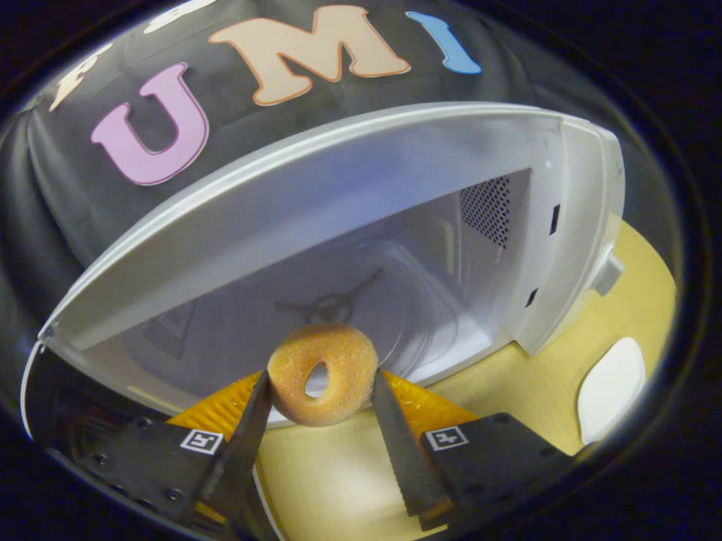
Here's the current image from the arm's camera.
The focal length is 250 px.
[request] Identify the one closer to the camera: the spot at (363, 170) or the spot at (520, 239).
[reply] The spot at (363, 170).
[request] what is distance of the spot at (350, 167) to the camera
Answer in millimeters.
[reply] 62 millimetres.
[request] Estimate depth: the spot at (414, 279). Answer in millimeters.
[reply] 287 millimetres.
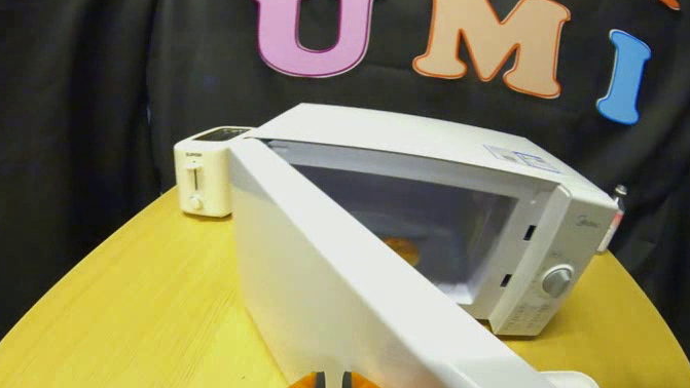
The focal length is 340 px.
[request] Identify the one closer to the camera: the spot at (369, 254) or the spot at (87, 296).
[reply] The spot at (369, 254).
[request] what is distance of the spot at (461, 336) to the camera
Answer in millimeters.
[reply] 111 millimetres.
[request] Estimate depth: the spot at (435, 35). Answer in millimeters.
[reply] 634 millimetres.
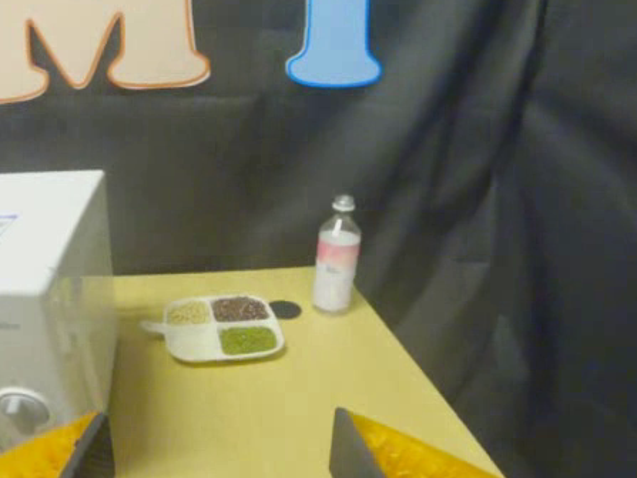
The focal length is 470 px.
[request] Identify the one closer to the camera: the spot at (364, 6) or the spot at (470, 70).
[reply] The spot at (364, 6).
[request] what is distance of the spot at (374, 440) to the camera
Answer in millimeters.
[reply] 123 millimetres.
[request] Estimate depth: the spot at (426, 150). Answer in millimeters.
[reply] 787 millimetres.
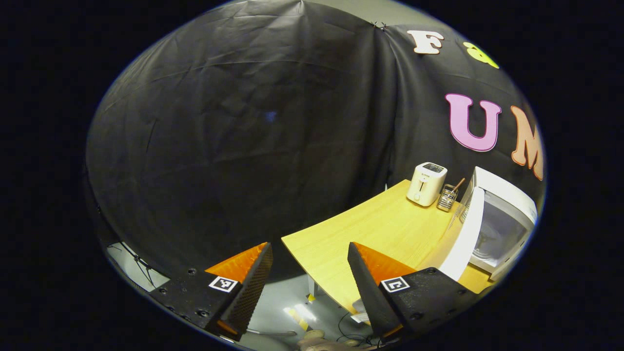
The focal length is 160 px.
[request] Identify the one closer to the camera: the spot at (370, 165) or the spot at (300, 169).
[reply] The spot at (300, 169).
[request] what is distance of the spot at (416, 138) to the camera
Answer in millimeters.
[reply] 717 millimetres.
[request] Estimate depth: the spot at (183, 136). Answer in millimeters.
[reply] 327 millimetres.
